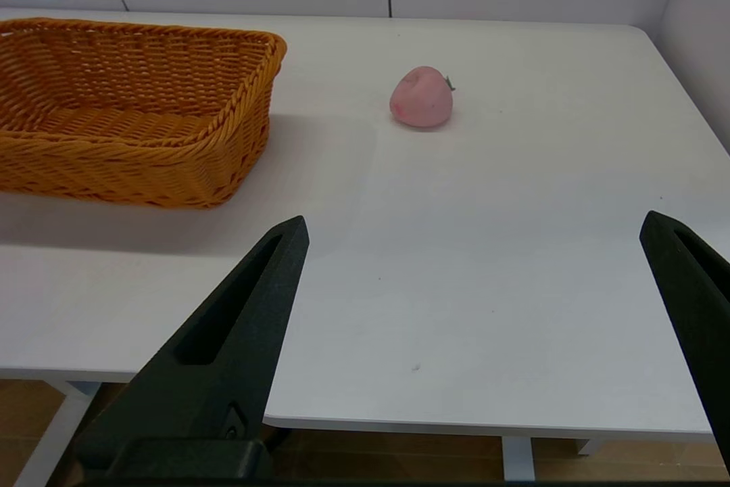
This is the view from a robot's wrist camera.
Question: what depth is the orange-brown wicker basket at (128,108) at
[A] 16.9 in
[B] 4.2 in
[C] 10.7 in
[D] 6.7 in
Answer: A

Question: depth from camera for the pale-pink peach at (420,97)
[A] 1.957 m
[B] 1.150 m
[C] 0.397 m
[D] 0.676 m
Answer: C

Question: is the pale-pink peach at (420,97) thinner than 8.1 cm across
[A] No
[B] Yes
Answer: B

